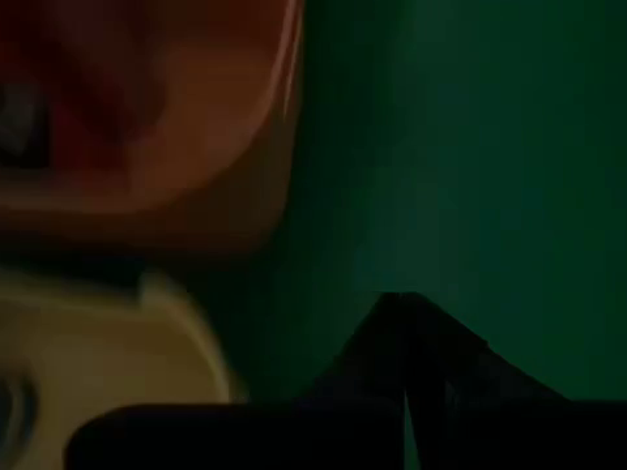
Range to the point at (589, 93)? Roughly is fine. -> Roughly 27 centimeters.
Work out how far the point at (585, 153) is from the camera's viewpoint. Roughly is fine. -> Roughly 25 centimeters.
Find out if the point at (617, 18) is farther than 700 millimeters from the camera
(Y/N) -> N.
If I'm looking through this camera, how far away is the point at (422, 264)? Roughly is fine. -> Roughly 24 centimeters.
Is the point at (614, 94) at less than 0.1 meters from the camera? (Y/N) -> N.
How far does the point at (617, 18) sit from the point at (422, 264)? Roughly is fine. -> Roughly 25 centimeters.
